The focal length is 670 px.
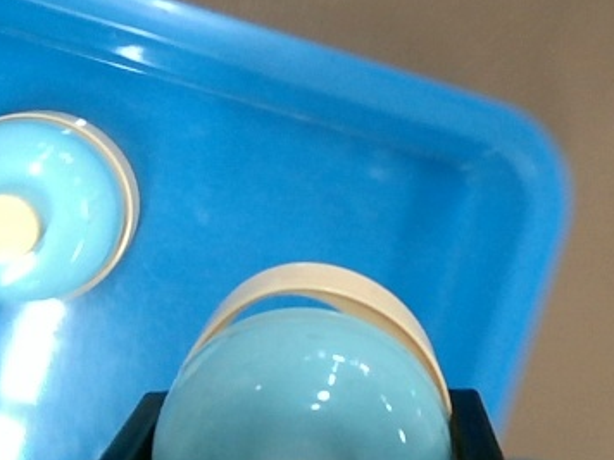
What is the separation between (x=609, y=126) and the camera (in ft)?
0.834

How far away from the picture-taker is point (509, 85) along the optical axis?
0.809 ft

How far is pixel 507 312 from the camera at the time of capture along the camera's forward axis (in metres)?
0.230

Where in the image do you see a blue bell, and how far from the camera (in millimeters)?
(300, 448), 116 millimeters

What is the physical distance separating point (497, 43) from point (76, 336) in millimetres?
188

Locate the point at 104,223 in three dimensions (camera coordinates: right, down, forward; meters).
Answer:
(-0.062, -0.002, 0.210)

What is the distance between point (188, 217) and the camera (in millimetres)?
242

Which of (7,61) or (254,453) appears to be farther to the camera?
(7,61)

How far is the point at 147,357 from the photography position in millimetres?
252

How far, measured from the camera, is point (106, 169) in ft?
0.700

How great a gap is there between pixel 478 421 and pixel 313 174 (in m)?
0.124

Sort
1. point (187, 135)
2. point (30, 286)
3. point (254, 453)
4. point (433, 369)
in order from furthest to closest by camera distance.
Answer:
point (187, 135) > point (30, 286) > point (433, 369) > point (254, 453)

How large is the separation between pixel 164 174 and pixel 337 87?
0.071m

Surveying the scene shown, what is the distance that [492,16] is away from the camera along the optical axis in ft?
0.788

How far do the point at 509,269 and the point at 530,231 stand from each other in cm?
1.5

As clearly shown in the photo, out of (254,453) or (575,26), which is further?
(575,26)

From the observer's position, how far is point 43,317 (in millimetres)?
245

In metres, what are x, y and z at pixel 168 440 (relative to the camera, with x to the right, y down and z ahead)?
(-0.025, 0.038, 0.126)
